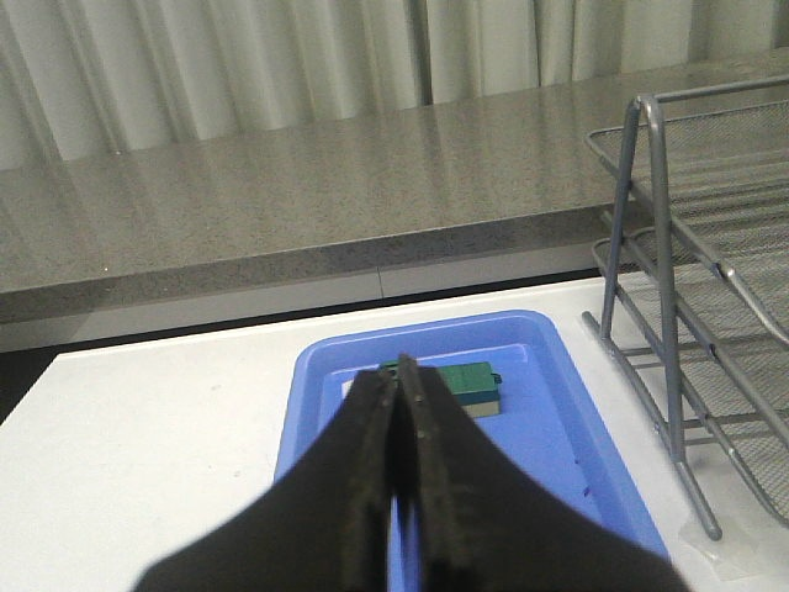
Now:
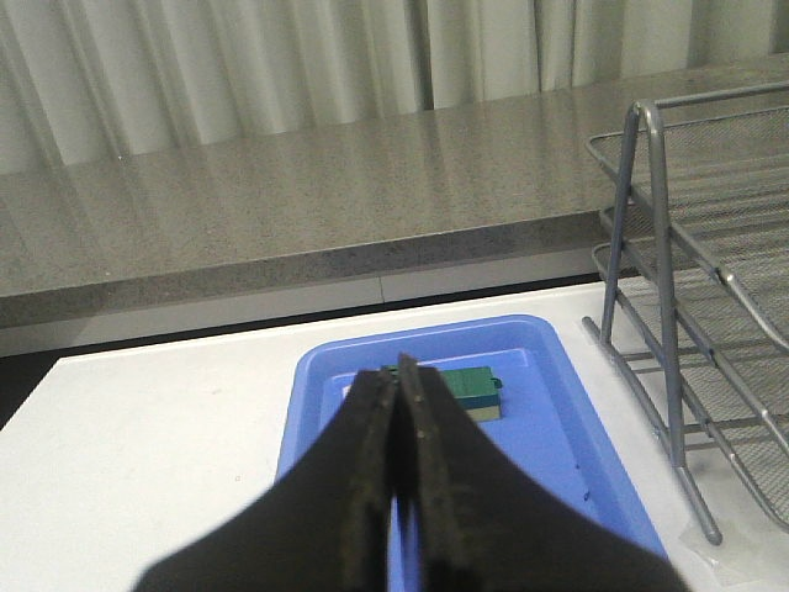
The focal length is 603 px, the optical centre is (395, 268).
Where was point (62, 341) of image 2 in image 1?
[60, 336]
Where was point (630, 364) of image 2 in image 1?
[630, 359]
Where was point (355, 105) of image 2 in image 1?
[354, 100]
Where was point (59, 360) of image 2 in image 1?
[58, 356]
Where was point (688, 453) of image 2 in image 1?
[688, 448]
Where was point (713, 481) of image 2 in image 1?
[712, 476]
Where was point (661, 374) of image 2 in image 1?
[661, 369]
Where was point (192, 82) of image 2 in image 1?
[191, 77]
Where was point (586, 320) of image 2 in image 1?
[585, 315]
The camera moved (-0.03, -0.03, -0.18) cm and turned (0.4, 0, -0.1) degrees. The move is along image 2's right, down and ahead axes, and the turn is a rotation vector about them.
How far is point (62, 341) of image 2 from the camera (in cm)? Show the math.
Same point in image 1: (60, 336)
Lens distortion: small
Without the rotation = (60, 336) rotated by (-0.4, 0, 0.1) degrees = (60, 340)
Shift in x = 60 − 62 = -2 px, too small to triangulate
Estimated depth ≈ 76.7 cm
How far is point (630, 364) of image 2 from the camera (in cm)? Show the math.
Same point in image 1: (630, 359)
Lens distortion: small
Without the rotation = (630, 359) rotated by (-0.4, 0, 0.1) degrees = (630, 364)
Shift in x = 630 − 630 = 0 px, too small to triangulate
Estimated depth ≈ 57.2 cm
